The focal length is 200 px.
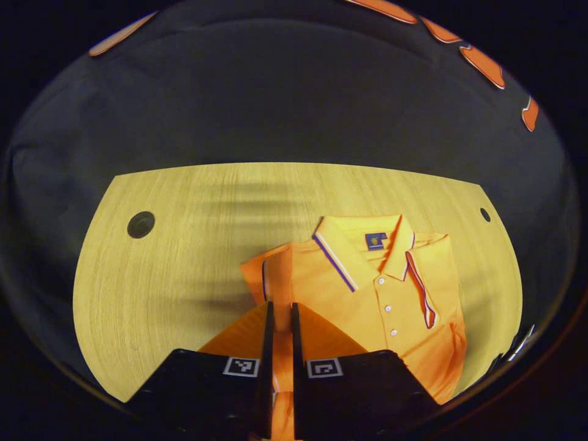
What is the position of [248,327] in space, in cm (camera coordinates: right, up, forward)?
(-2.6, -7.3, 10.0)

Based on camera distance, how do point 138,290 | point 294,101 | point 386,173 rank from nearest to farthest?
point 138,290 → point 294,101 → point 386,173

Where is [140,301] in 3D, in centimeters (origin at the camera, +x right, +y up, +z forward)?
(-21.1, -12.7, 18.7)

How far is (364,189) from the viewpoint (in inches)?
14.07

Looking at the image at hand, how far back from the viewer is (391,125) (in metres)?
0.28

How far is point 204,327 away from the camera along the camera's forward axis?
0.19m

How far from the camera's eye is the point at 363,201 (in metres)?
0.34

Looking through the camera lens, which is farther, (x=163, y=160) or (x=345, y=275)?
(x=163, y=160)

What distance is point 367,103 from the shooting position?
240 millimetres

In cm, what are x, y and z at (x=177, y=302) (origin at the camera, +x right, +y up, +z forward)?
(-14.9, -12.0, 20.0)

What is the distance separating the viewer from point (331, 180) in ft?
1.18

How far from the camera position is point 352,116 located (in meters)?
0.27

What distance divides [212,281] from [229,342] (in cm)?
16.4

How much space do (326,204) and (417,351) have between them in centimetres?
31.2

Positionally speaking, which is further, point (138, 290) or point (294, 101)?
point (294, 101)

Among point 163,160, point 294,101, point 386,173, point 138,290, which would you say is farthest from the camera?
point 386,173

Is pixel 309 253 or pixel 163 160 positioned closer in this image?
pixel 309 253

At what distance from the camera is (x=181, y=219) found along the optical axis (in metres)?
0.28

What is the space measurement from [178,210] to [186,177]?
87 millimetres

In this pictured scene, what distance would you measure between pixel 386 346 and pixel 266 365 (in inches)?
8.93

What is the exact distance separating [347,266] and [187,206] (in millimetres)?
271

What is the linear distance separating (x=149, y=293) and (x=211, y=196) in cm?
20.4

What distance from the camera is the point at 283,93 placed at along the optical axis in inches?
8.96
